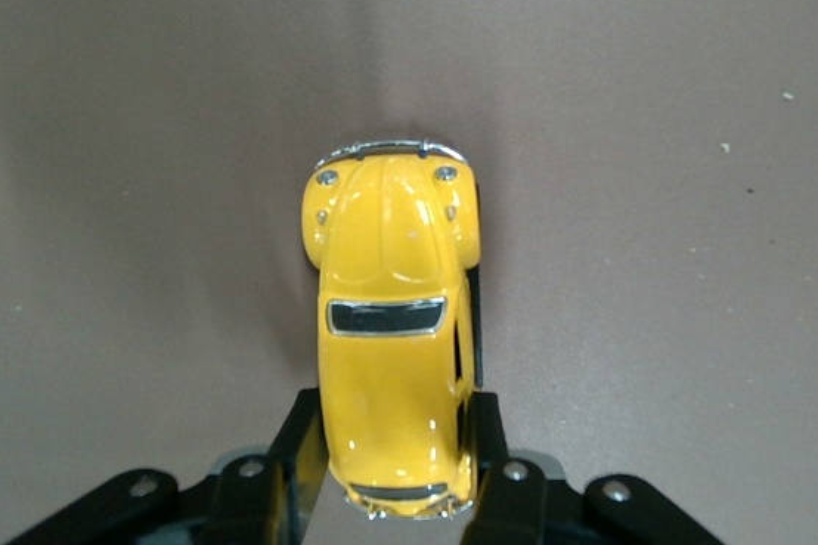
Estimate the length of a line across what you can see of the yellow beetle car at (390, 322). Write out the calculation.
True size ≈ 9.6 cm
Endpoints: (389, 141), (393, 514)
Size in pixels = √((393 - 389)² + (514 - 141)²) = 373 px
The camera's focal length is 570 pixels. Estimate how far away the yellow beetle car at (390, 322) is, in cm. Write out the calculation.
Depth = focal length · true size / size in pixels = 570 · 9.6 / 373 = 14.7 cm
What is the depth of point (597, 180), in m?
0.165
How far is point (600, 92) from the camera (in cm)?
16.1
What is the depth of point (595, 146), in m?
0.164
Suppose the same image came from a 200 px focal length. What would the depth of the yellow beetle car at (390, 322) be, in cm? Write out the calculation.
Depth = focal length · true size / size in pixels = 200 · 9.6 / 373 = 5.1 cm
